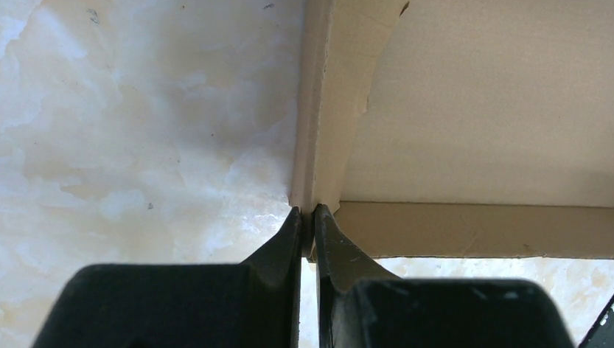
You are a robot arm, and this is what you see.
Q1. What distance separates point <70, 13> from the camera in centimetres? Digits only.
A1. 15.1

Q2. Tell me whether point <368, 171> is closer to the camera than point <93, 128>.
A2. No.

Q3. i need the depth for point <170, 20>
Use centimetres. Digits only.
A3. 15.8

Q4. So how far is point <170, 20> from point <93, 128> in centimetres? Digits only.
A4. 7.0

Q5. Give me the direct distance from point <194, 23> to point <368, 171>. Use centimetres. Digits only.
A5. 12.8

